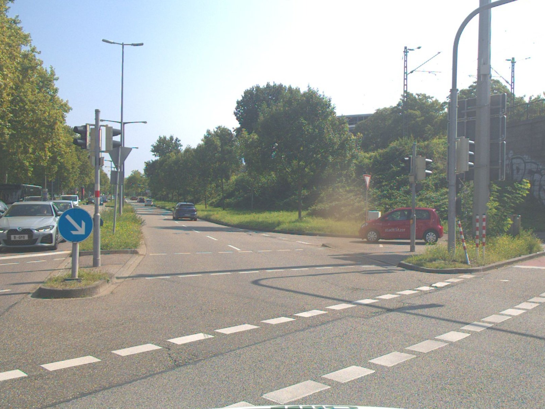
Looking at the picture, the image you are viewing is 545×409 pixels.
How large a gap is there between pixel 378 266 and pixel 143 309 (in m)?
7.80

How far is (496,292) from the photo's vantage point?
9822 mm

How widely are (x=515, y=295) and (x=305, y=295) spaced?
145 inches

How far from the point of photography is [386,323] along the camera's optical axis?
23.3 feet

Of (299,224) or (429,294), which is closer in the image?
(429,294)

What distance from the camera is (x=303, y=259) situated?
50.5 ft

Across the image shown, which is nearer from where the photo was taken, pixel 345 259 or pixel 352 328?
pixel 352 328

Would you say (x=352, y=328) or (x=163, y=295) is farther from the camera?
(x=163, y=295)

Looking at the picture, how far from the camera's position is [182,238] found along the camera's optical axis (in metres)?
23.3

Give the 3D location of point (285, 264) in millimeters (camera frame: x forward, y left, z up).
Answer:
(14223, -328, -1473)

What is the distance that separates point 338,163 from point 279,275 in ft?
79.0

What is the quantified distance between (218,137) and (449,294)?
184ft

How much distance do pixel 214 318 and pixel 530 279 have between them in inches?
288

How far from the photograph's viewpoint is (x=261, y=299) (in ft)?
29.5

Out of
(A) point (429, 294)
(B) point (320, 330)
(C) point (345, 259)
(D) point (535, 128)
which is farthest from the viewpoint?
(D) point (535, 128)

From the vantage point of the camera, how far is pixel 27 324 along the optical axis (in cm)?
716

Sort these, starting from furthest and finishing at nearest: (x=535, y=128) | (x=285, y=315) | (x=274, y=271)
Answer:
1. (x=535, y=128)
2. (x=274, y=271)
3. (x=285, y=315)

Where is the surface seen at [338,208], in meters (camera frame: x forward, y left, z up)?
(36.13, -4.33, -0.22)

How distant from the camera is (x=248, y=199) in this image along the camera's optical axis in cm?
6155

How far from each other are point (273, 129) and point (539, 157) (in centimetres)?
1633

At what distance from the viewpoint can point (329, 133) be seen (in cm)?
3371

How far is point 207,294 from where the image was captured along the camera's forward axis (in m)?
9.18

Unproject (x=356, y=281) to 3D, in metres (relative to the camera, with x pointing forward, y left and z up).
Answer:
(11.32, -1.74, -1.50)
